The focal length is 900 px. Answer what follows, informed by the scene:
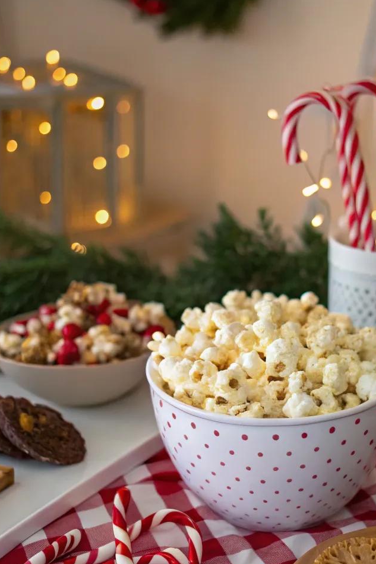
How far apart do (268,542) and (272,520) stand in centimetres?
3

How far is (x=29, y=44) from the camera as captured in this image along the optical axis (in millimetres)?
2584

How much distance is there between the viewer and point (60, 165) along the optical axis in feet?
6.84

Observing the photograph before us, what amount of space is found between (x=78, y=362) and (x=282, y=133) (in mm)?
427

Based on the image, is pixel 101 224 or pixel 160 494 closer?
pixel 160 494

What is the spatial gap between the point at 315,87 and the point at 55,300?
884 millimetres

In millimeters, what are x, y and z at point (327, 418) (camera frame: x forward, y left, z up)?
(924, -144, -141)

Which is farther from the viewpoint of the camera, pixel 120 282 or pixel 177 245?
pixel 177 245

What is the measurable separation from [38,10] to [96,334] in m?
1.52

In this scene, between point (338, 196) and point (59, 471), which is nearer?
point (59, 471)

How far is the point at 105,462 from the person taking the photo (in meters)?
1.14

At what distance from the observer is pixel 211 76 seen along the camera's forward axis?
7.45ft

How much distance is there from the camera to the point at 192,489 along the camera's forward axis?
105 cm

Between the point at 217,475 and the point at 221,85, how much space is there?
4.82 ft

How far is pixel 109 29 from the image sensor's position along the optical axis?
2.41 m

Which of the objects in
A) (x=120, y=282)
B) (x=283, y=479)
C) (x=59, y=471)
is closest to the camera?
(x=283, y=479)

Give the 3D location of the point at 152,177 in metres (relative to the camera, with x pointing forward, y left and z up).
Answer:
(2.50, 0.10, 0.29)

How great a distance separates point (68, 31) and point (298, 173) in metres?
0.80

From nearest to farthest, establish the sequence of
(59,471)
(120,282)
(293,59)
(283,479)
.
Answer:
(283,479)
(59,471)
(120,282)
(293,59)

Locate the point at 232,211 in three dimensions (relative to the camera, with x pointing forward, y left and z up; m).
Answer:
(2.36, -0.12, 0.18)

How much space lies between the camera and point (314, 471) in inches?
37.4

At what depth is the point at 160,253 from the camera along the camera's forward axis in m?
2.33

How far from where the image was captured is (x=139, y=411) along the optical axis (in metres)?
1.30
